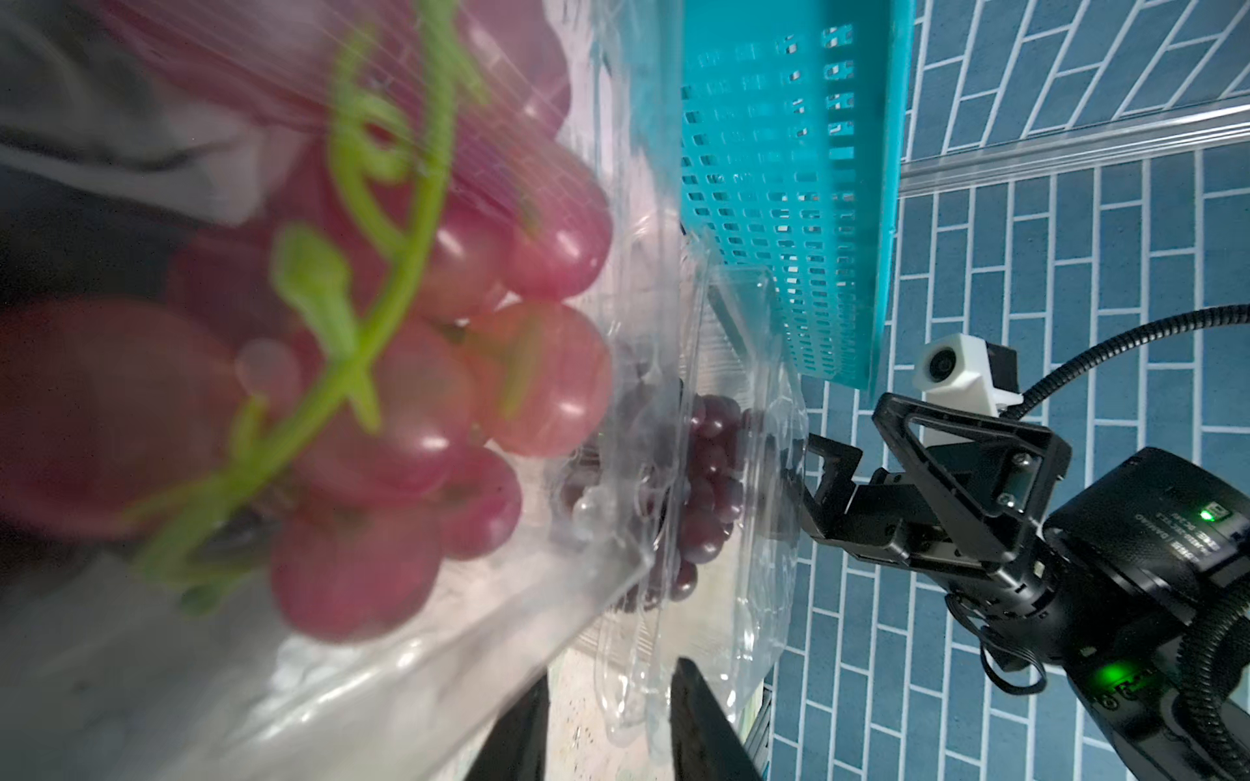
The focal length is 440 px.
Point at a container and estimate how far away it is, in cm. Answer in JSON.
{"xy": [796, 74], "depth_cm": 15.0}
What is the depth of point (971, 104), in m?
0.533
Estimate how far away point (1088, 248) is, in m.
0.550
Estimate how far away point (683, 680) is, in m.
0.084
